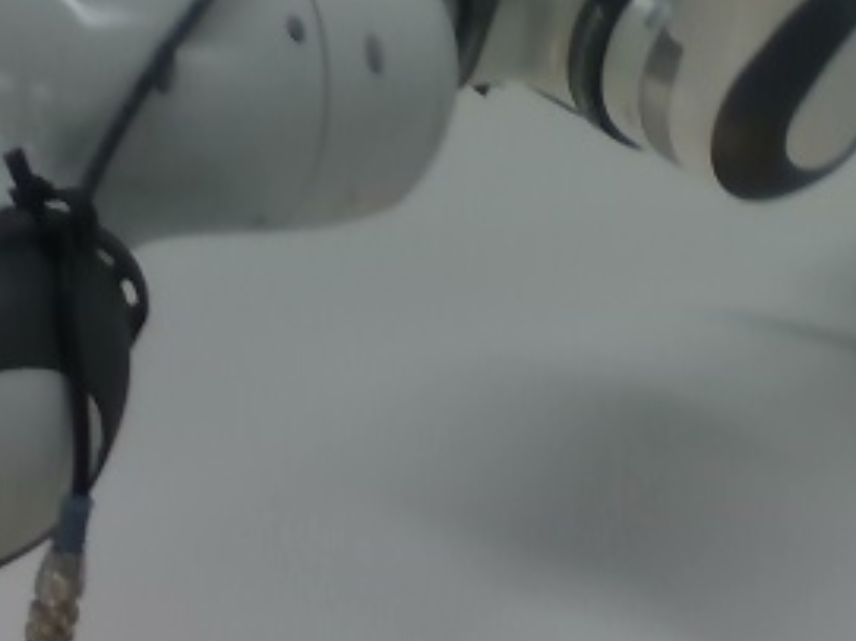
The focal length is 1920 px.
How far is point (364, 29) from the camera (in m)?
0.661
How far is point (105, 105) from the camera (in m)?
0.611
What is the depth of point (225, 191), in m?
0.645
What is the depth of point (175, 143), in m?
0.625
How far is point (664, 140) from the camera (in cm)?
83.9
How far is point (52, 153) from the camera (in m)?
0.608
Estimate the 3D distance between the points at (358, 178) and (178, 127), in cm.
7.4
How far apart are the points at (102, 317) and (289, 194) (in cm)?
9.3
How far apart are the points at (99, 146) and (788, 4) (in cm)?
31.8
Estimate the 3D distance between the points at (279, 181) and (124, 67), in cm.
7.2
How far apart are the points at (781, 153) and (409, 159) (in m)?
0.198
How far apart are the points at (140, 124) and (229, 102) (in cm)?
3.1
